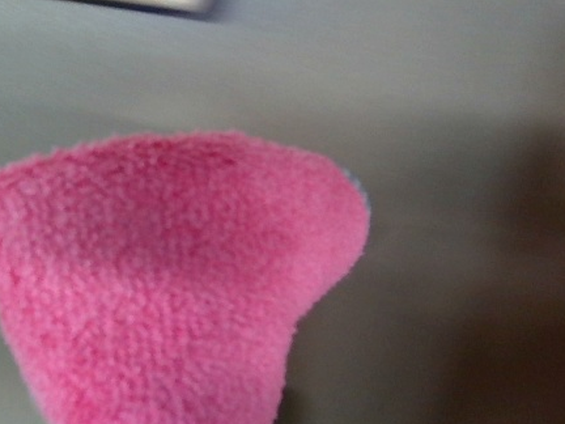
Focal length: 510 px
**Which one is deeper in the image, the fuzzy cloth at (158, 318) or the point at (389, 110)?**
point at (389, 110)

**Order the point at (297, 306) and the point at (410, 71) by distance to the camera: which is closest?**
point at (297, 306)

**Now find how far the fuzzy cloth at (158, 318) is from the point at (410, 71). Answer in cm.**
12.0

